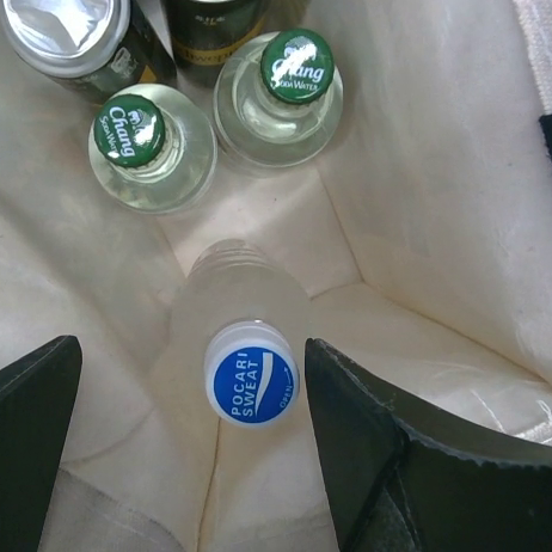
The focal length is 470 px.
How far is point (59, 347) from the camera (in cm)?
12.8
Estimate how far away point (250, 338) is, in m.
0.147
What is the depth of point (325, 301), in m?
0.306
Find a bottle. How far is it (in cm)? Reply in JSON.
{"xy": [143, 163], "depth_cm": 17.6}
